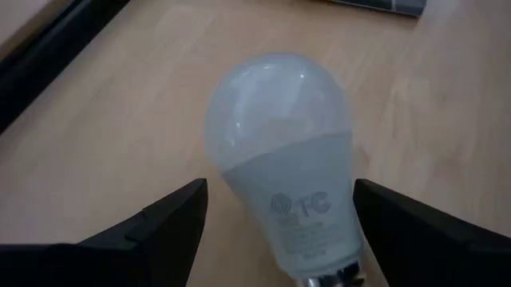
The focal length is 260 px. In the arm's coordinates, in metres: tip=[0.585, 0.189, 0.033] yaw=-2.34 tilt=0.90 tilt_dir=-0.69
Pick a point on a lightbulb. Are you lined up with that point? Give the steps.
Lightbulb: pixel (279, 151)
Going straight down, the gripper lands at: (281, 190)
Offset right in the picture ≈ 0.000 m
Offset up in the picture ≈ 0.008 m
Picture right, in the arm's axes = (cos(yaw), sin(yaw)) = (cos(-2.34), sin(-2.34)) = (-0.696, -0.718)
Picture up, in the arm's axes = (-sin(yaw), cos(yaw)) = (0.718, -0.696)
Move = offset right · picture right + offset up · picture up = 0.000 · (-0.696, -0.718) + 0.008 · (0.718, -0.696) = (0.006, -0.006) m
New position = tip + move = (0.585, 0.189) + (0.006, -0.006) = (0.591, 0.183) m
Length of the move = √(0.006² + (-0.006)²) = 0.008 m
Lined up (within 0.02 m)? 0.008 < 0.02, so yes
